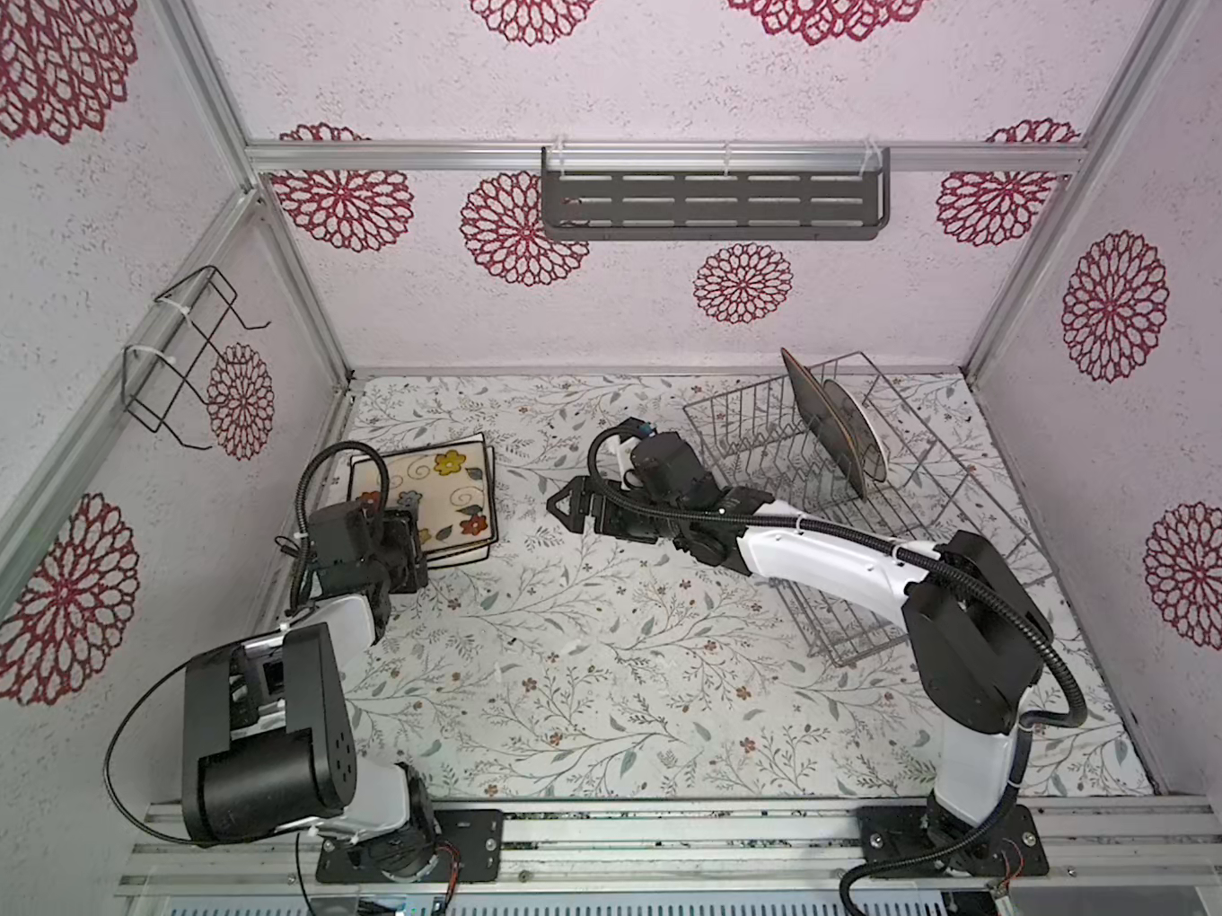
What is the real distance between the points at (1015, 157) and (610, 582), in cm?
83.7
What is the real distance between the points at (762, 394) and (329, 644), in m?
0.756
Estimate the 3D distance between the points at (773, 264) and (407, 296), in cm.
62.2
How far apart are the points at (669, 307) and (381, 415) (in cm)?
54.1
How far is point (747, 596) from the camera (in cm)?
96.3
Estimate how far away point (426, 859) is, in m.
0.725
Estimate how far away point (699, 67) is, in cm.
87.0
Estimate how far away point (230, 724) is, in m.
0.450
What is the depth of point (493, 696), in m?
0.869
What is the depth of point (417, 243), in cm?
106.6
